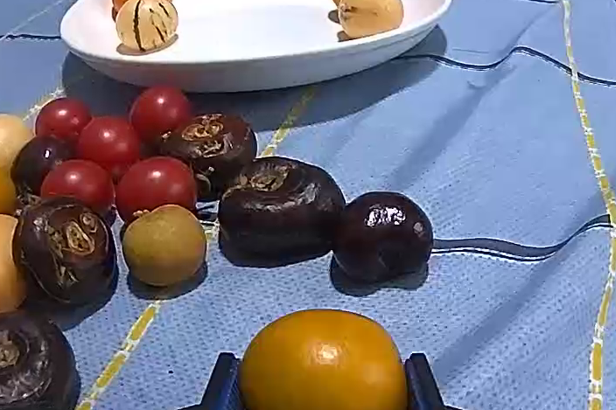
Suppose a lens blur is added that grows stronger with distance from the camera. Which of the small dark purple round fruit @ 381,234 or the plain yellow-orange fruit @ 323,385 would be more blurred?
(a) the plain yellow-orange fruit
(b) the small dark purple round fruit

b

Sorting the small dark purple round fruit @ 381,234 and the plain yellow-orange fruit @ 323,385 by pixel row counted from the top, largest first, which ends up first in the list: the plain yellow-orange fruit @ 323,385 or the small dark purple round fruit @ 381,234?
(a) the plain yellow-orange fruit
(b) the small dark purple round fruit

a

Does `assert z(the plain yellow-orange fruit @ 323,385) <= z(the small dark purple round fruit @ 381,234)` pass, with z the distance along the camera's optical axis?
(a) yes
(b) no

a

